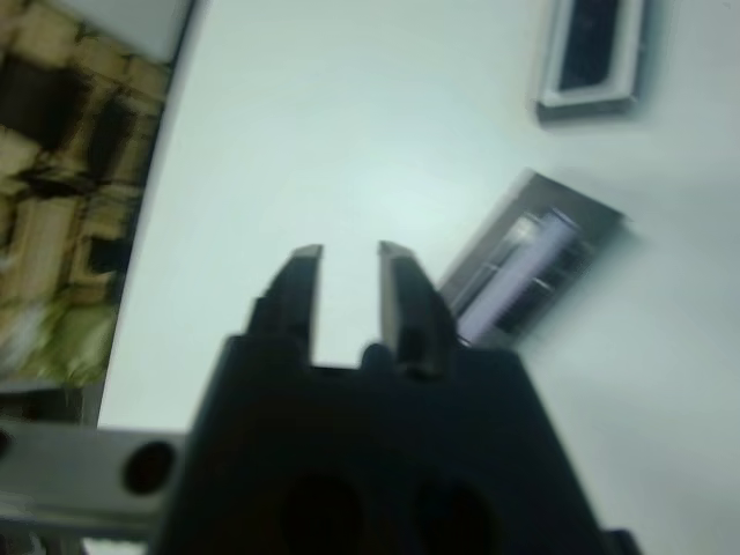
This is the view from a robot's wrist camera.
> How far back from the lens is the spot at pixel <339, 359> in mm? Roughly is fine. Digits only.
295
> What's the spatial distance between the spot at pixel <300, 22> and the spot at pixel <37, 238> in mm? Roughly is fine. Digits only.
2496
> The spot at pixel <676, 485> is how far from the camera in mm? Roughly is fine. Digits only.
161
